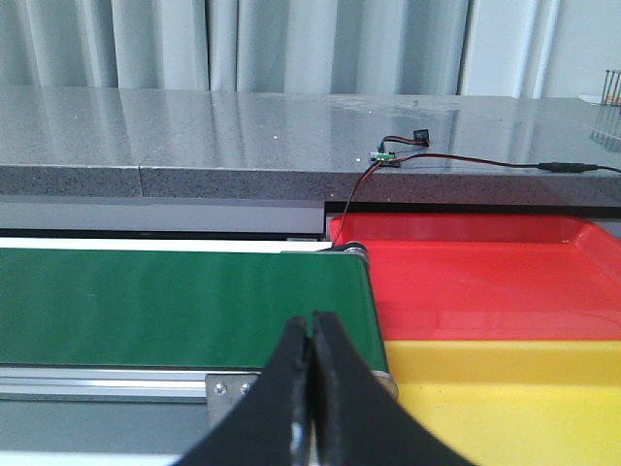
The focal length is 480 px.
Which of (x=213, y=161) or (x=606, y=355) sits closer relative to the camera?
(x=606, y=355)

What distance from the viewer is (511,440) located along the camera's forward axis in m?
0.322

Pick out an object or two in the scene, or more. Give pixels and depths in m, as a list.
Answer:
- red tray [484,282]: 0.517 m
- yellow tray [514,389]: 0.364 m

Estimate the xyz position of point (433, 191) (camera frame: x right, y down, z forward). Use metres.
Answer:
(0.150, -0.036, 0.571)

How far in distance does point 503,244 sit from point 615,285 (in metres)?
0.126

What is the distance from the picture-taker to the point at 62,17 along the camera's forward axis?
109.0 centimetres

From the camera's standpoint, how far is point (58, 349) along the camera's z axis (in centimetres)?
30.2

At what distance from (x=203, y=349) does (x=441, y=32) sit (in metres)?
1.026

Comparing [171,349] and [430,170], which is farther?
[430,170]

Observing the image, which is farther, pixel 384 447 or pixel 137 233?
pixel 137 233

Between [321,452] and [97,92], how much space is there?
111.0 centimetres

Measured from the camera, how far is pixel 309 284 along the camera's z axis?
0.373m

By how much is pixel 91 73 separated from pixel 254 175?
0.774 metres

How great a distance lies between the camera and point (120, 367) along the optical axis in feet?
0.950

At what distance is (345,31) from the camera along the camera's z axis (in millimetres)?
1097

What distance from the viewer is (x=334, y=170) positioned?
1.867 ft

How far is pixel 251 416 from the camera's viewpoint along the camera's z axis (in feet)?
0.236

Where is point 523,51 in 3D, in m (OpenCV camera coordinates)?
(0.493, -0.387, 1.099)
